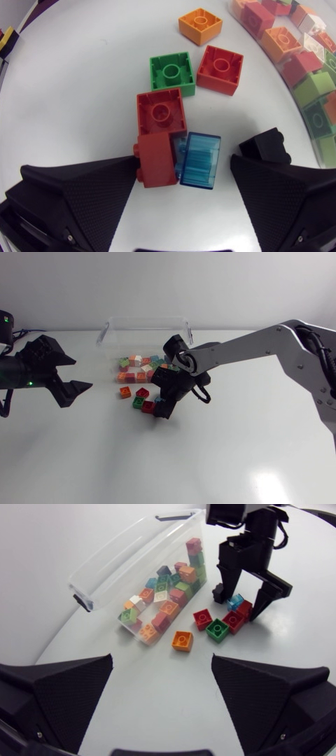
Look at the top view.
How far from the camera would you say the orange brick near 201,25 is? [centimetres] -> 13.5 cm
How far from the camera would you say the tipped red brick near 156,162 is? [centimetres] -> 8.7 cm
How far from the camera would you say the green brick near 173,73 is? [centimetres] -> 12.6 cm
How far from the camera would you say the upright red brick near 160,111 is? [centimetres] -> 11.2 cm
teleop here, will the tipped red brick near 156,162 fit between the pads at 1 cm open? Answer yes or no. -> no
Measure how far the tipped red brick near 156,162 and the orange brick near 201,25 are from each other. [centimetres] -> 12.8 cm
